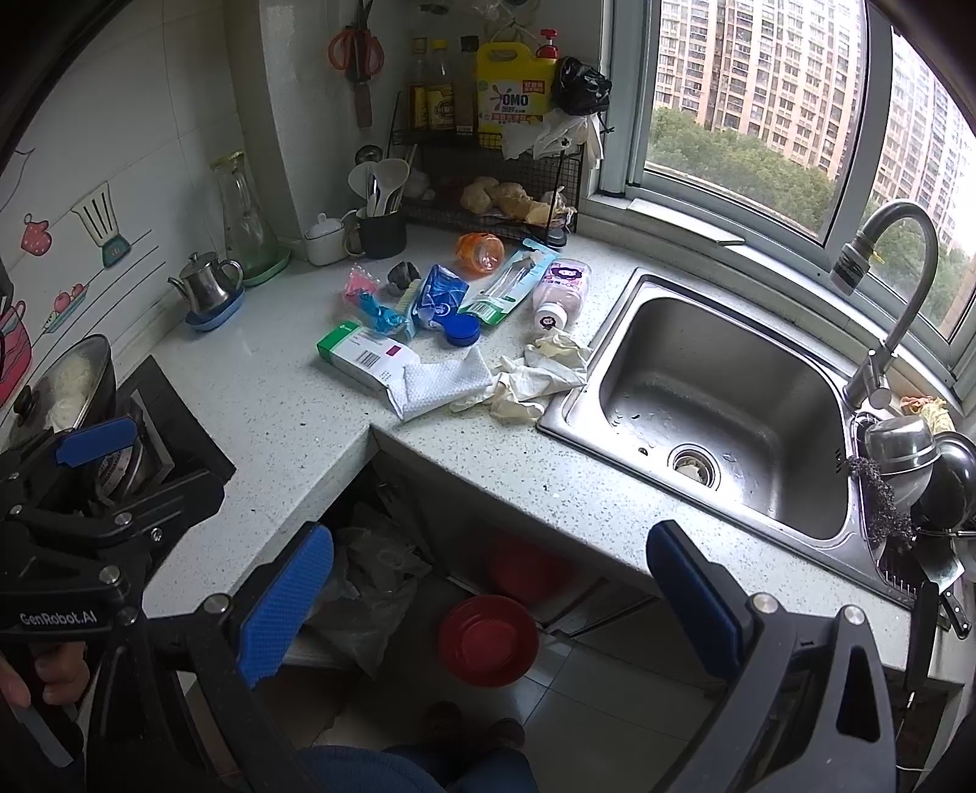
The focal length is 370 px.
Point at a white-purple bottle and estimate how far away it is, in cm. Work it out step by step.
Pixel: (560, 285)
Edges: (533, 291), (586, 298)
Size in pixels = sqrt((586 - 533)**2 + (298 - 291)**2) = 53 px
Physical size ~ 6.6 cm
Depth = focal length * physical size / size in pixels = 370 * 6.6 / 53 = 46.1 cm
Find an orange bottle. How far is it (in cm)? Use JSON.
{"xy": [481, 250], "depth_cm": 50.9}
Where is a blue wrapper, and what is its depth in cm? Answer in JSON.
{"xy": [437, 296], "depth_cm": 44.8}
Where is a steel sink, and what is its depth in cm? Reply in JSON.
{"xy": [725, 402], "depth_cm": 59.4}
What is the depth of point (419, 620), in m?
0.910
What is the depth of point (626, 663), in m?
0.817
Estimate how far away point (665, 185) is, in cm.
57.1
